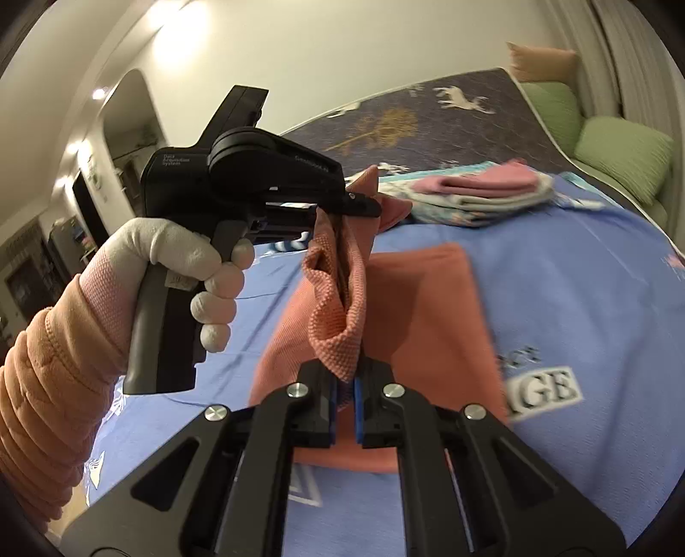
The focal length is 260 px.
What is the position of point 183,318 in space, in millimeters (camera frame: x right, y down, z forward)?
(-82, 24, 117)

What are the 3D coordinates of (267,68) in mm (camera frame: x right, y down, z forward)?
(-454, -1228, 1199)

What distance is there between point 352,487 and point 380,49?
161.0 centimetres

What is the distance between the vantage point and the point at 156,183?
0.101 metres

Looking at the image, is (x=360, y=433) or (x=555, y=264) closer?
(x=360, y=433)

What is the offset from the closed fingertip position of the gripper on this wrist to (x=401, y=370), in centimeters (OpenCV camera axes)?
(4.4, 4.1, 6.2)

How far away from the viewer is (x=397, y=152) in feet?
3.372

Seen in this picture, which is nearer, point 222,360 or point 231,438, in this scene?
point 231,438

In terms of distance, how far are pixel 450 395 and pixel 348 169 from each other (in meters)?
1.081

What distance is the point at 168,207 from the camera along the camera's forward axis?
11.7cm

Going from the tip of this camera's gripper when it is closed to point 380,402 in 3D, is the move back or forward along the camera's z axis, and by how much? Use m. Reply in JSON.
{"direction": "back", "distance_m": 0.052}

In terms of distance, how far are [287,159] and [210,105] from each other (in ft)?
6.192

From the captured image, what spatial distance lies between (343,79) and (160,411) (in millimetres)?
1544

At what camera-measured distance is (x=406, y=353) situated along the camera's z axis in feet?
0.673

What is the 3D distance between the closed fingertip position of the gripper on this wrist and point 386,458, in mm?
96

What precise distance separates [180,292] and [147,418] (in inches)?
10.83

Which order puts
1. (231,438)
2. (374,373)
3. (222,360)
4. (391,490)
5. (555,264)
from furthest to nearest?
(222,360) → (555,264) → (391,490) → (374,373) → (231,438)

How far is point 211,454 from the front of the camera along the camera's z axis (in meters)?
0.049

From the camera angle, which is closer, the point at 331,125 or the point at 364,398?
the point at 364,398

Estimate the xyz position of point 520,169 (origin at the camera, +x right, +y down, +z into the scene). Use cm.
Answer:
(31.9, -18.2, 36.7)

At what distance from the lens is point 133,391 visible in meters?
0.089

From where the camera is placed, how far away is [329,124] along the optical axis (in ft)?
3.959

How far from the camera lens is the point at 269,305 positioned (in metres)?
0.378

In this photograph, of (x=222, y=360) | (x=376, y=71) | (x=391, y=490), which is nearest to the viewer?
(x=391, y=490)

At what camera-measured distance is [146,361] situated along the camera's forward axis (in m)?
0.098

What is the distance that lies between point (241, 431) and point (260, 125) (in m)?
1.716

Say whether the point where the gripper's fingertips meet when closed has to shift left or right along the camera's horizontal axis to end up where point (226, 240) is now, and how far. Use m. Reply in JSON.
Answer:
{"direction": "left", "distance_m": 0.066}
